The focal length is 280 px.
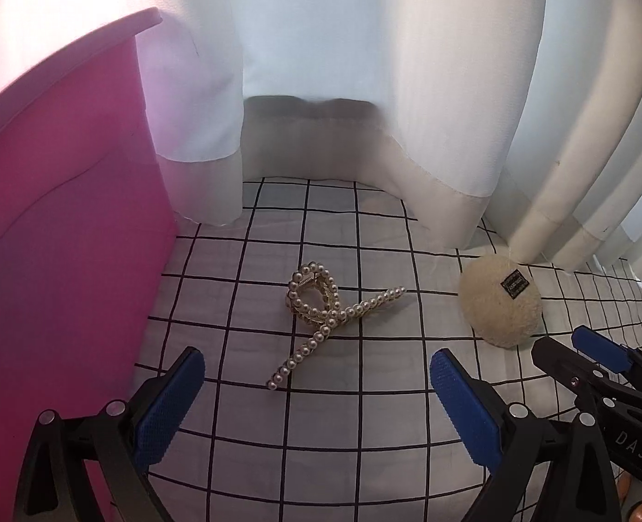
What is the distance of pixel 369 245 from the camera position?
0.774 feet

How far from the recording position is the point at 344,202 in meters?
0.26

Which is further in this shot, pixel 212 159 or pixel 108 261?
pixel 212 159

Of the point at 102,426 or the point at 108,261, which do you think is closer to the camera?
the point at 102,426

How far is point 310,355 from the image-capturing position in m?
0.18

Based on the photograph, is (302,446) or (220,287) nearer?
(302,446)

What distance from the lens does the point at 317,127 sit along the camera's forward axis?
23.5 centimetres

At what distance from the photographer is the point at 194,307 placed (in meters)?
0.20

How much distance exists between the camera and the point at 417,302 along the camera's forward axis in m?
0.21

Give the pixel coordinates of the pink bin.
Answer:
(42, 262)

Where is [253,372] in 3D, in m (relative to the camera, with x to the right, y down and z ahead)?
(-0.044, 0.073, 0.173)

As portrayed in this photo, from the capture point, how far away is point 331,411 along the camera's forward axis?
16.2 cm

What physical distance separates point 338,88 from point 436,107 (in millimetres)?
92

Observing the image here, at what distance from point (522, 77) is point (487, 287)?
0.476 feet

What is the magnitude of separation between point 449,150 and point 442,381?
0.480ft

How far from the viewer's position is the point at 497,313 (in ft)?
0.56

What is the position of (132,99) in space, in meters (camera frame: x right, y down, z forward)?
(-0.105, -0.092, 0.113)

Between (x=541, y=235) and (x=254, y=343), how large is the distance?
0.26 metres
